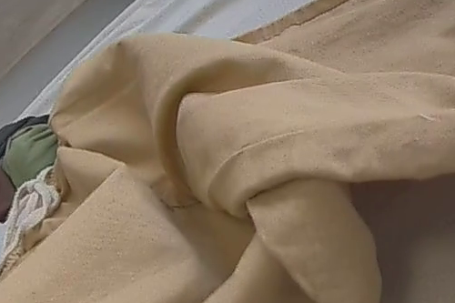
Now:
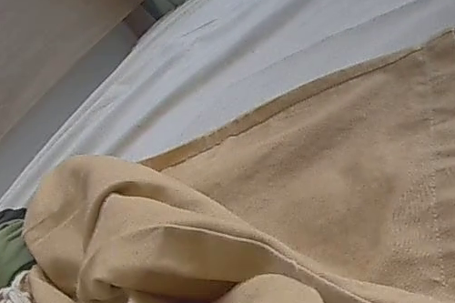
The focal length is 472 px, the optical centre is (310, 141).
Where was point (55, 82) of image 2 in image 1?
[75, 7]
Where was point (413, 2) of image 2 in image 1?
out of view
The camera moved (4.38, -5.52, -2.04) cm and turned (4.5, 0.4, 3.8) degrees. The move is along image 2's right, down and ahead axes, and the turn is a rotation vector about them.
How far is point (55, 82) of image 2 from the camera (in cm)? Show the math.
Match in image 1: (75, 7)
Lens distortion: too large to triangulate
Estimated depth ≈ 107.1 cm
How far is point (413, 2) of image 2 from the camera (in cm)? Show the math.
Match in image 1: out of view, so can't triangulate
Estimated depth ≈ 35.8 cm
